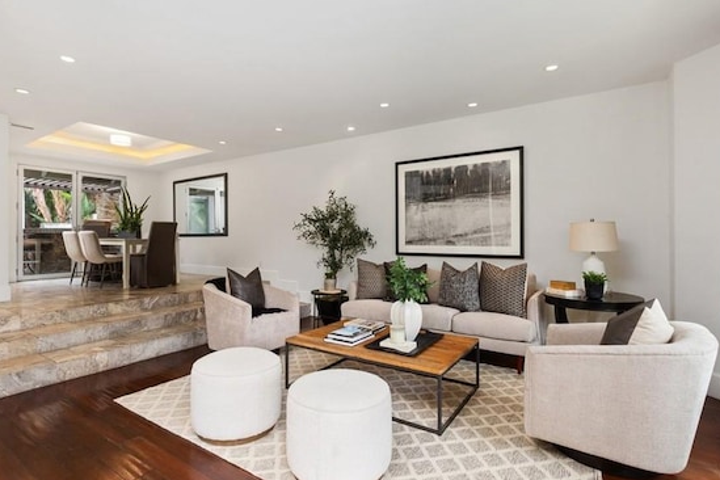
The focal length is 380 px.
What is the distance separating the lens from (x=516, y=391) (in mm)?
3186

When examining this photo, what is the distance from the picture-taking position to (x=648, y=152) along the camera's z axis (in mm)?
3738

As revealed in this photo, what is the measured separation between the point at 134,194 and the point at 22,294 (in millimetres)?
3411

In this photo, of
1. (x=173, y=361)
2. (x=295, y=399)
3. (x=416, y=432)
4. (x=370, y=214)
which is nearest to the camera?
(x=295, y=399)

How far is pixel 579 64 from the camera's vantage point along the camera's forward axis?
3291 mm

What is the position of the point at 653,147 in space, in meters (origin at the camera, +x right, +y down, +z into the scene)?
(2.80, -0.89, 3.71)

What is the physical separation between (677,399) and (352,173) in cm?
447

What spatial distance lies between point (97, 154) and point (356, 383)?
23.7ft

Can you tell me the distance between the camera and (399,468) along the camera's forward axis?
2.16m

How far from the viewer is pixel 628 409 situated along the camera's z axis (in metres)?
2.02

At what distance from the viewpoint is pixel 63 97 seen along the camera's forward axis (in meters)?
3.82

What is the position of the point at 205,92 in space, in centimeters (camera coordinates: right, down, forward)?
(-156, -148, 375)

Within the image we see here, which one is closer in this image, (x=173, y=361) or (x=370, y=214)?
(x=173, y=361)

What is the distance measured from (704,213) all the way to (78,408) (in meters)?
5.12

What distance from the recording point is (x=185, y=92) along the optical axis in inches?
147

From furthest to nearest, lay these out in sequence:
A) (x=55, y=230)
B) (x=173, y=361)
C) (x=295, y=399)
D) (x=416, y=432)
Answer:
(x=55, y=230) → (x=173, y=361) → (x=416, y=432) → (x=295, y=399)

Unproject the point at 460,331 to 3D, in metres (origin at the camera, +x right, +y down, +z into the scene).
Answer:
(0.99, 0.90, 3.78)

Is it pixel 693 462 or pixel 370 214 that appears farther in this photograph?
pixel 370 214

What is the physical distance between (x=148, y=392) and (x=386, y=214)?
350 centimetres

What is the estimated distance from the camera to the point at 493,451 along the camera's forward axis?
2329mm

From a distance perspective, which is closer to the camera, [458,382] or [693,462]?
[693,462]

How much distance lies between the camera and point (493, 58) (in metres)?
3.12

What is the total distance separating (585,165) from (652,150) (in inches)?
21.9
